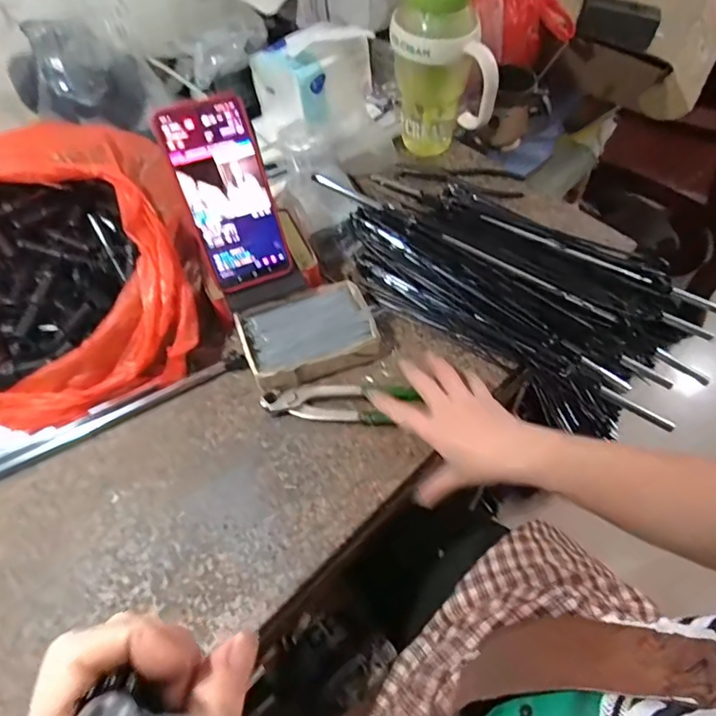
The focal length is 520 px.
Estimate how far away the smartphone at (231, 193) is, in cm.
48.2
